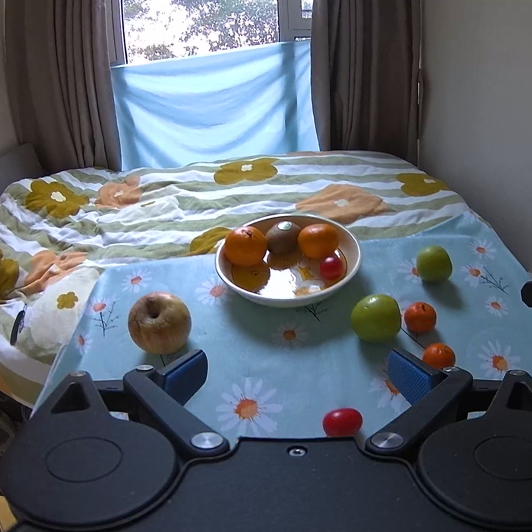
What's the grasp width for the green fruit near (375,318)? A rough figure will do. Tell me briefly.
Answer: Something like 54 mm.
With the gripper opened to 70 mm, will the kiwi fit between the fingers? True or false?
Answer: true
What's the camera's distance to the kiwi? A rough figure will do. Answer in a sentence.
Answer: I'd say 435 mm.
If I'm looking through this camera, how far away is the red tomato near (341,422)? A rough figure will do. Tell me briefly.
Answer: Close to 239 mm.
